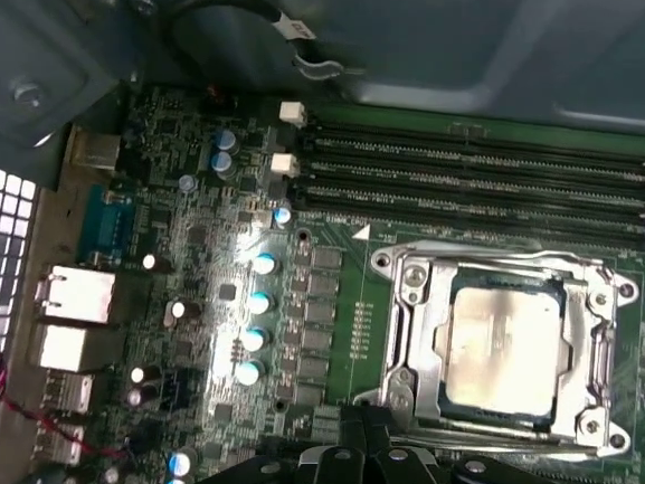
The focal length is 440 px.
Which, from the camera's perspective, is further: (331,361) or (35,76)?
(331,361)

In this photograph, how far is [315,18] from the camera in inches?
5.62

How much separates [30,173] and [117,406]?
9.0 cm

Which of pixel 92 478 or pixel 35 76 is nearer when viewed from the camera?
pixel 35 76

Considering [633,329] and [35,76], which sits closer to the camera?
[35,76]

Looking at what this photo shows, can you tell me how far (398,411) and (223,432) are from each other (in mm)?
69

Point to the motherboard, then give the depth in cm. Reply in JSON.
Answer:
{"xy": [204, 262], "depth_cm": 18.1}

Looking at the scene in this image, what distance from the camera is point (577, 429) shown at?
157 mm

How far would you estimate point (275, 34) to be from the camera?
14.9 centimetres

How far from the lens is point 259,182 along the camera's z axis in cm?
18.4

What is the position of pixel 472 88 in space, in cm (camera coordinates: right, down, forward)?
(5.7, -5.9, 16.9)

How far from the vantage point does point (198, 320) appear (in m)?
0.178

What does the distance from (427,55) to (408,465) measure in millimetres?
130

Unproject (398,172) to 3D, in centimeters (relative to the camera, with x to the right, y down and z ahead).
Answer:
(3.1, -2.8, 17.9)

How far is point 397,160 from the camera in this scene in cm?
18.0

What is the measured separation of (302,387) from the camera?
0.167 m

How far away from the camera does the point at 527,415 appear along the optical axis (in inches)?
6.24

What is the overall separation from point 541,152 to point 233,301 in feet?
0.451
